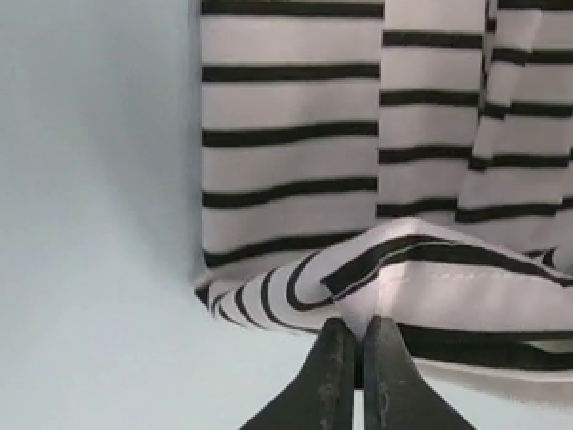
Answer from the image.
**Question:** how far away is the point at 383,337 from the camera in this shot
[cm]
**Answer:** 12.8 cm

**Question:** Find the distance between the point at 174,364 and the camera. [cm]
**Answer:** 23.3 cm

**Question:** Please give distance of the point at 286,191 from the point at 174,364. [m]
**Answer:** 0.064 m

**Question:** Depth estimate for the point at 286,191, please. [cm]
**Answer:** 23.0 cm

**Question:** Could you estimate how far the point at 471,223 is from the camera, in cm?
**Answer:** 25.4 cm

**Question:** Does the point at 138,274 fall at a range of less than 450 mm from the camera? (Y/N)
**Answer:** Y

